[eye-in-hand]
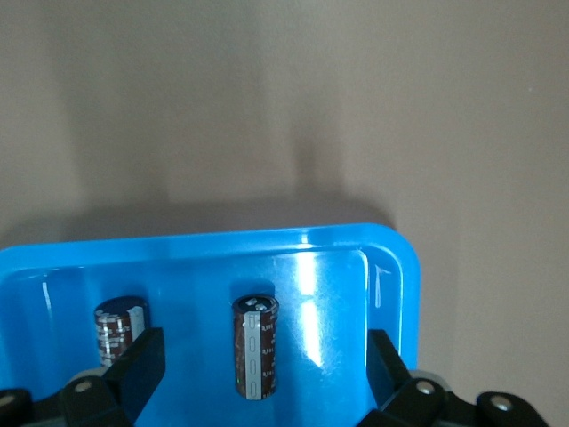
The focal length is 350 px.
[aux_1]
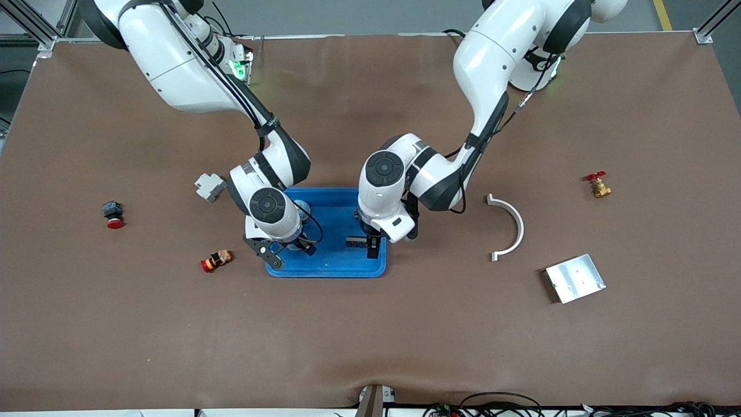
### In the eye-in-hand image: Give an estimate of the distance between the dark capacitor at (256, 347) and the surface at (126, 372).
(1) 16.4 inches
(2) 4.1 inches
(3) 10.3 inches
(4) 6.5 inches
(2) 4.1 inches

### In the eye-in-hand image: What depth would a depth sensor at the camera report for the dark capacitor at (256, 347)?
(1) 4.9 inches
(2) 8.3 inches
(2) 8.3 inches

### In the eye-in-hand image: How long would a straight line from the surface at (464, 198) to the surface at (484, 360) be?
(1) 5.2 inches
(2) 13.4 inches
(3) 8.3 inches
(1) 5.2 inches

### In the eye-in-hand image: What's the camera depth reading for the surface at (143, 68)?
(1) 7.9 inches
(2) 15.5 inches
(1) 7.9 inches

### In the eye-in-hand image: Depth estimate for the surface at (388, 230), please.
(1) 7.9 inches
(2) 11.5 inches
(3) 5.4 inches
(1) 7.9 inches

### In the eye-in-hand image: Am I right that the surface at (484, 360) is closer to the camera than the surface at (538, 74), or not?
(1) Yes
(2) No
(2) No

